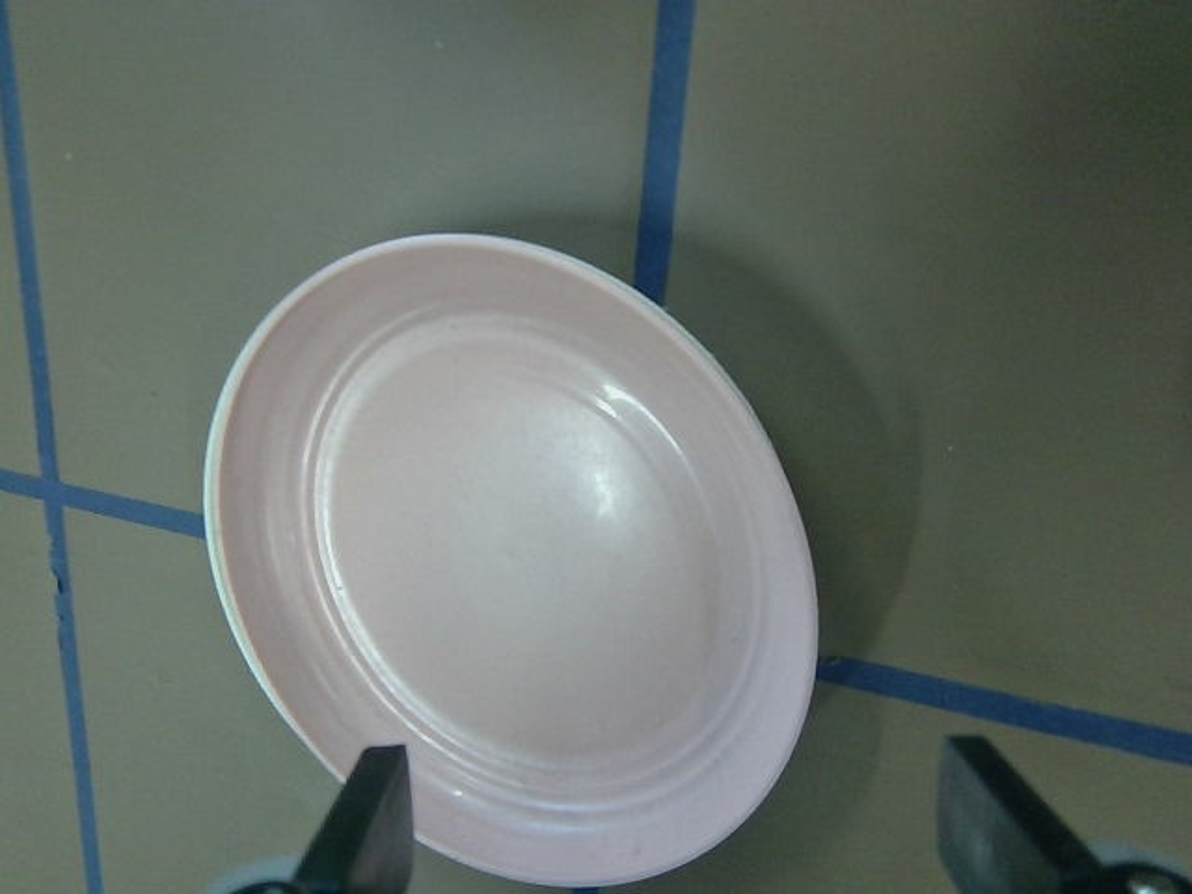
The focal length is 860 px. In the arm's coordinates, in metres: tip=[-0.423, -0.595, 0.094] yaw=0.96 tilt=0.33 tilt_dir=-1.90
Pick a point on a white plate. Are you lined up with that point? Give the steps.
White plate: pixel (507, 541)
Spot straight below the gripper: (748, 583)
Gap right in the picture ≈ -0.080 m
Gap up in the picture ≈ 0.004 m
Picture right, in the arm's axes = (cos(yaw), sin(yaw)) = (cos(0.96), sin(0.96)) = (0.574, 0.819)
Picture up, in the arm's axes = (-sin(yaw), cos(yaw)) = (-0.819, 0.574)
Move = gap right × picture right + gap up × picture up = -0.080 × (0.574, 0.819) + 0.004 × (-0.819, 0.574) = (-0.049, -0.063) m
Goal = tip + move = (-0.423, -0.595) + (-0.049, -0.063) = (-0.472, -0.658) m
Length of the move = √((-0.049)² + (-0.063)²) = 0.080 m
Lined up (within 0.02 m)? 0.080 ≥ 0.02, so no
